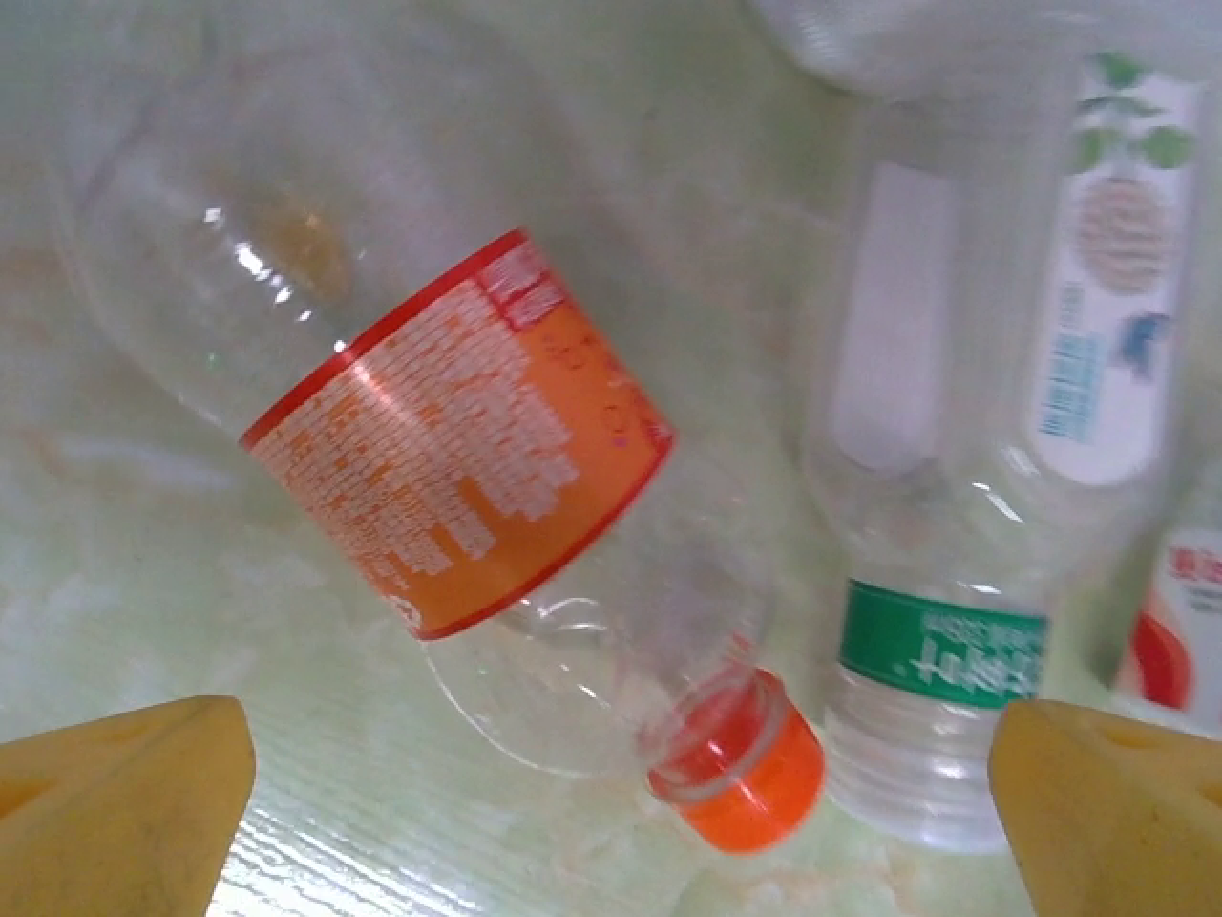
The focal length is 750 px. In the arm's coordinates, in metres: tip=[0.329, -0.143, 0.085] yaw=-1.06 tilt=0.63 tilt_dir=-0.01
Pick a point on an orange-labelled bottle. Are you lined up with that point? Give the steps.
Orange-labelled bottle: pixel (459, 440)
Spot straight below the gripper: (508, 605)
Error right in the picture ~ -0.019 m
Error up in the picture ~ 0.033 m
Picture right, in the arm's axes = (cos(yaw), sin(yaw)) = (cos(-1.06), sin(-1.06)) = (0.489, -0.872)
Picture up, in the arm's axes = (-sin(yaw), cos(yaw)) = (0.872, 0.489)
Move = error right * picture right + error up * picture up = -0.019 * (0.489, -0.872) + 0.033 * (0.872, 0.489) = (0.019, 0.033) m
Target = tip + move = (0.329, -0.143) + (0.019, 0.033) = (0.348, -0.110) m
Length of the move = sqrt(0.019**2 + 0.033**2) = 0.038 m
Lined up (within 0.02 m)? 0.038 >= 0.02, so no
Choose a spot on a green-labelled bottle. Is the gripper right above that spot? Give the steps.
Green-labelled bottle: pixel (946, 574)
Spot straight below the gripper: (508, 605)
Error right in the picture ~ 0.080 m
Error up in the picture ~ 0.009 m
Picture right, in the arm's axes = (cos(yaw), sin(yaw)) = (cos(-1.06), sin(-1.06)) = (0.489, -0.872)
Picture up, in the arm's axes = (-sin(yaw), cos(yaw)) = (0.872, 0.489)
Move = error right * picture right + error up * picture up = 0.080 * (0.489, -0.872) + 0.009 * (0.872, 0.489) = (0.047, -0.065) m
Target = tip + move = (0.329, -0.143) + (0.047, -0.065) = (0.376, -0.208) m
Length of the move = sqrt(0.047**2 + (-0.065)**2) = 0.080 m
Lined up (within 0.02 m)? 0.080 >= 0.02, so no
